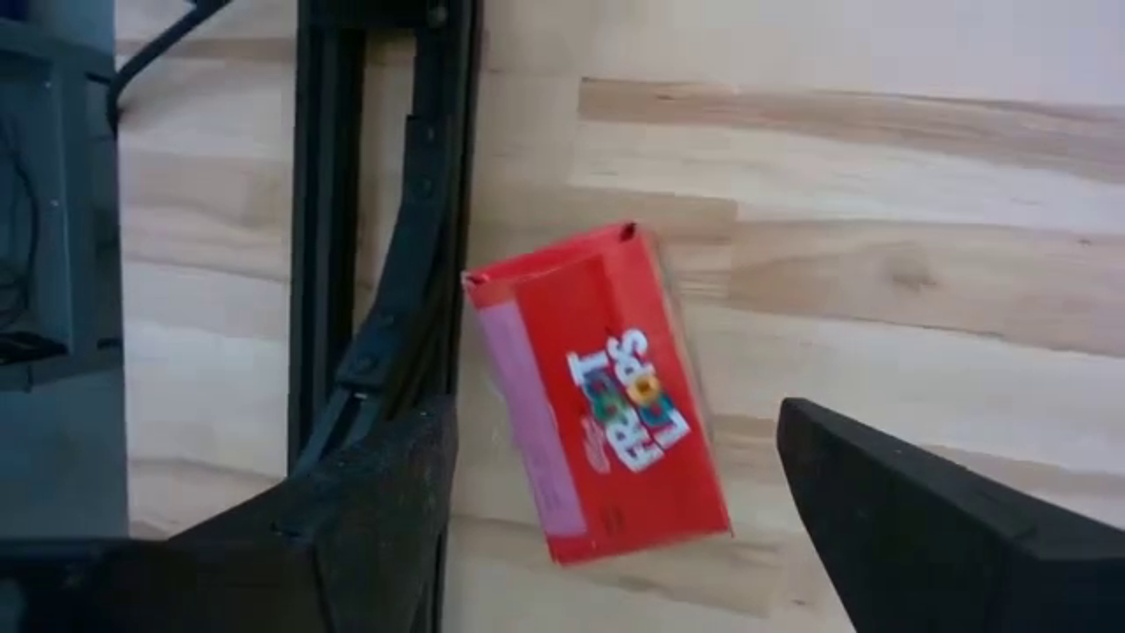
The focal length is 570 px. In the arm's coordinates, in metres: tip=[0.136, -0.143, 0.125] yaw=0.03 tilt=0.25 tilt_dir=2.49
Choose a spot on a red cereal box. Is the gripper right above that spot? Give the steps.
Red cereal box: at (607, 419)
Going straight down, the gripper lands at: (626, 401)
Offset right in the picture ≈ -0.004 m
Offset up in the picture ≈ -0.005 m
Picture right, in the arm's axes = (cos(yaw), sin(yaw)) = (cos(0.03), sin(0.03)) = (1.000, 0.030)
Picture up, in the arm's axes = (-sin(yaw), cos(yaw)) = (-0.030, 1.000)
Move = offset right * picture right + offset up * picture up = -0.004 * (1.000, 0.030) + (-0.005) * (-0.030, 1.000) = (-0.004, -0.005) m
Target = tip + move = (0.136, -0.143) + (-0.004, -0.005) = (0.132, -0.148) m
Length of the move = sqrt((-0.004)^2 + (-0.005)^2) = 0.006 m
Lined up (within 0.02 m)? 0.006 < 0.02, so yes
